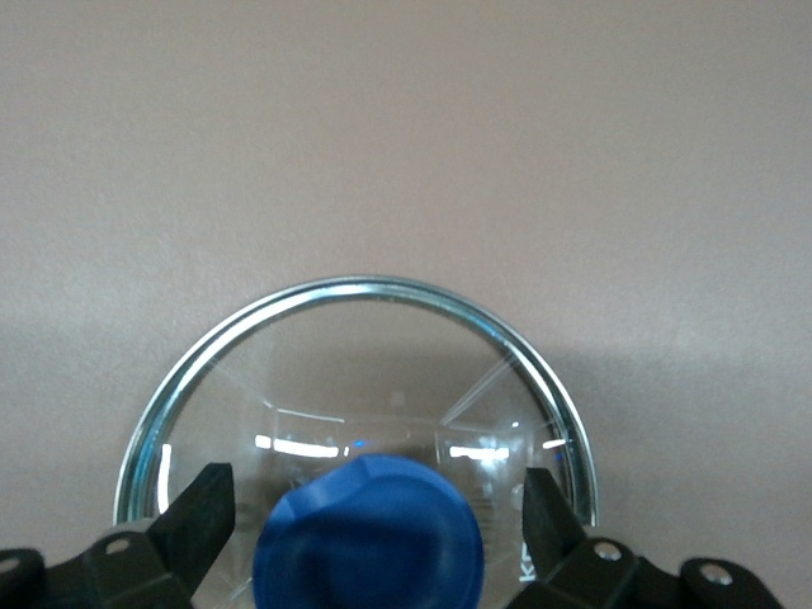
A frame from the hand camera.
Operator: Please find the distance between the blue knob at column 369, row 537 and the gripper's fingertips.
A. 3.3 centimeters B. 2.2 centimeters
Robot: A
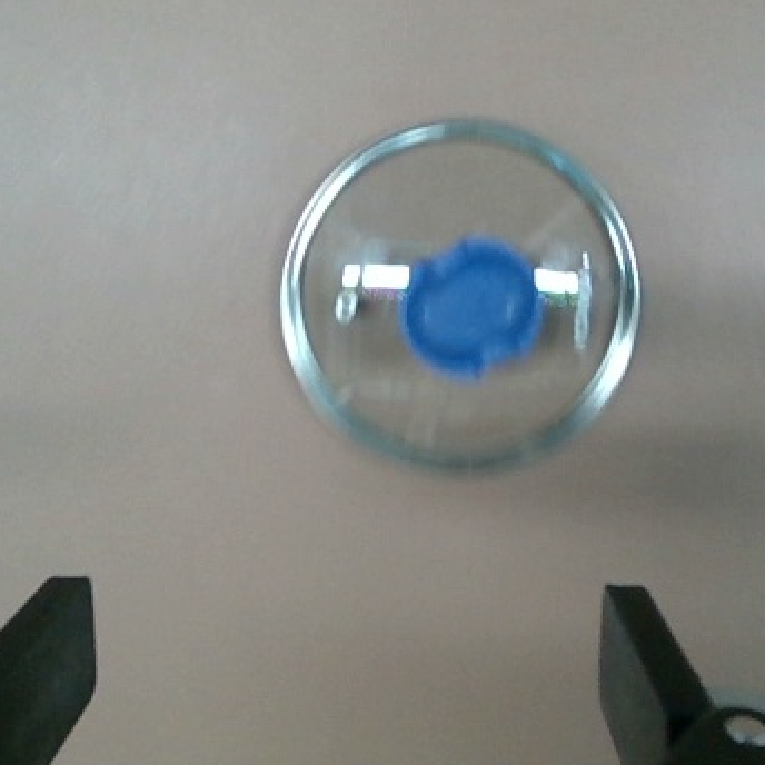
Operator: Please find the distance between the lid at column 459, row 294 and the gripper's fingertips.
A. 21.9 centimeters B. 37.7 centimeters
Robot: A
